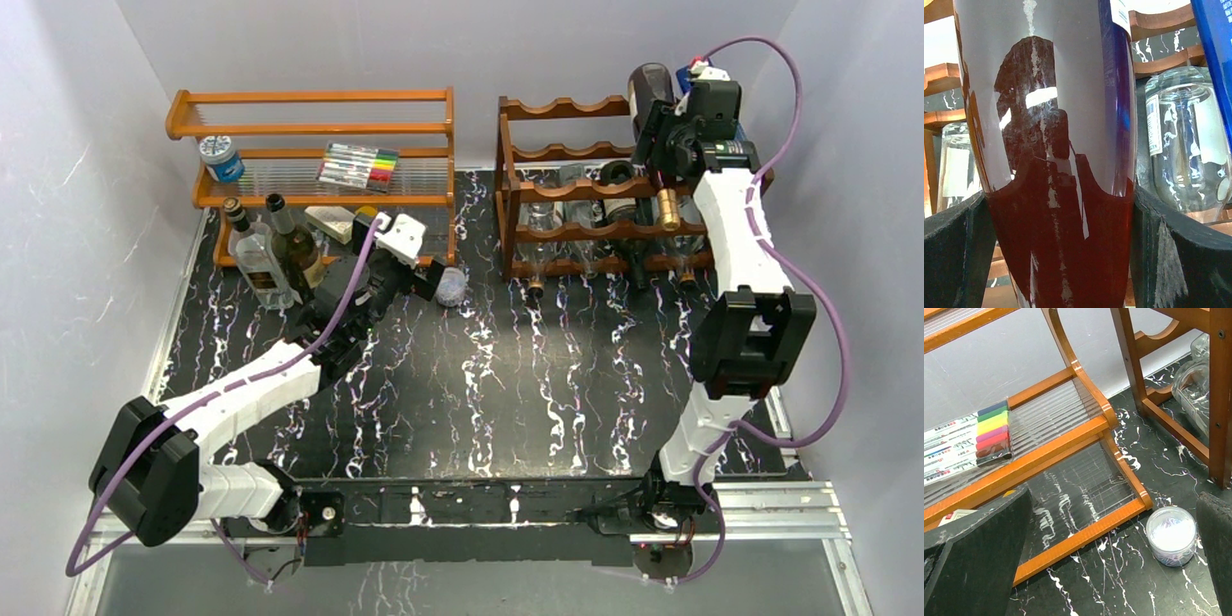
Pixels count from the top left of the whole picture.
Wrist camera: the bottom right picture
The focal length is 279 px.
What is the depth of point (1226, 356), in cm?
24.2
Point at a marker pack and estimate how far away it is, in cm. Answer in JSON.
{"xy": [955, 446], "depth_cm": 33.8}
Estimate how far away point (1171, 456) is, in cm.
46.0
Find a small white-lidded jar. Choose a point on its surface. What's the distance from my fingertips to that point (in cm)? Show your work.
Where the fingertips would meet: at (1111, 497), depth ≈ 14.9 cm
Small white-lidded jar: at (1172, 534), depth ≈ 32.6 cm
Forward = object depth − fingertip depth = 32.6 − 14.9 = 17.7 cm
Right of the fingertips ≈ 6.9 cm
Down from the fingertips ≈ 6.4 cm
Straight-line distance = √(forward² + right² + down²) = √(17.7² + 6.9² + 6.4²) = 20.0 cm
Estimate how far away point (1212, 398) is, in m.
0.293
